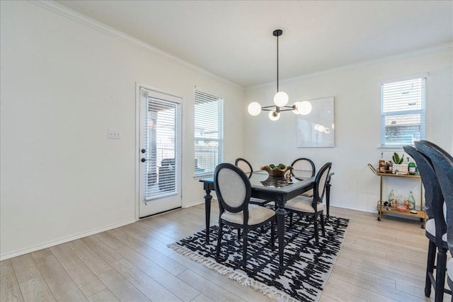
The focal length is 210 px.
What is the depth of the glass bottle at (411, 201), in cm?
315.8
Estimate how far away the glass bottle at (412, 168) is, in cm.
315.4
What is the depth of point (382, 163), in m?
3.37
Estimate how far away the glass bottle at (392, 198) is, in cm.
336.3
